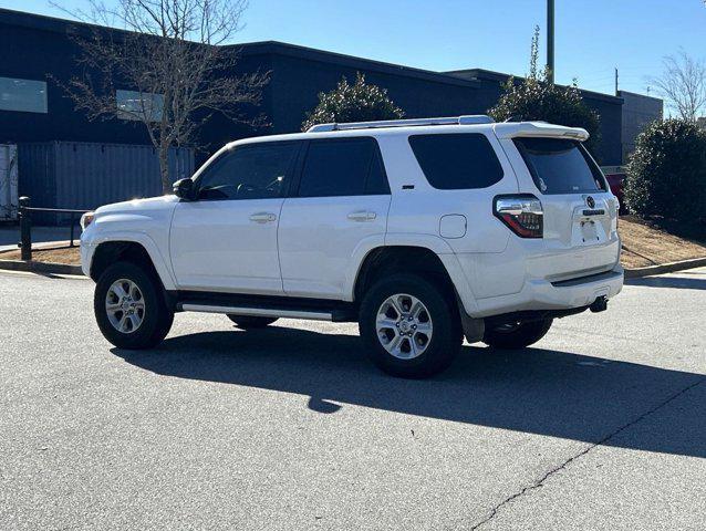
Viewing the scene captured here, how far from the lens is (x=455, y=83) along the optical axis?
42094mm

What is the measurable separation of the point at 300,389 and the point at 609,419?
2.30 m

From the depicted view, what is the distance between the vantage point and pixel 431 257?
24.5 ft

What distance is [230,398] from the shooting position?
6.86 m

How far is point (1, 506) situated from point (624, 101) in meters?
58.9

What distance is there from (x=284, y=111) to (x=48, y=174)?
9044 mm

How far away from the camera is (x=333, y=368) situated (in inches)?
313

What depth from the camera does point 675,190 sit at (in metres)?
22.9

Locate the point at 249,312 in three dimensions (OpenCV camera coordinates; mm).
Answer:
(-905, 411, 8180)

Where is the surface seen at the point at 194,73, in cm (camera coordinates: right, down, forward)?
(-386, -466, 2270)

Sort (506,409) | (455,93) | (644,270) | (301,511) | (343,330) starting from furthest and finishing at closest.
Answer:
(455,93)
(644,270)
(343,330)
(506,409)
(301,511)

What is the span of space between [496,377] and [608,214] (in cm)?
167

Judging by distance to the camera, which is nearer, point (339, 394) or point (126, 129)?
point (339, 394)

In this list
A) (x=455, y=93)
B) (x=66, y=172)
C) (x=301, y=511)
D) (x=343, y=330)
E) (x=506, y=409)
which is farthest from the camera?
(x=455, y=93)

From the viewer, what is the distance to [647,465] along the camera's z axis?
17.1 feet

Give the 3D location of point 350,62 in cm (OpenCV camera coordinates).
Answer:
(-11, -779, 3584)

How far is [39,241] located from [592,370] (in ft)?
55.0

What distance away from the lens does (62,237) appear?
23.1m

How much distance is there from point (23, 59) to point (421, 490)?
27550mm

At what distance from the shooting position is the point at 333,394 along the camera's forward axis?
6992 mm

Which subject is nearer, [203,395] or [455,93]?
[203,395]

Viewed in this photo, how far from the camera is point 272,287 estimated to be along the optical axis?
26.4ft

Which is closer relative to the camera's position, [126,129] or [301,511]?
[301,511]
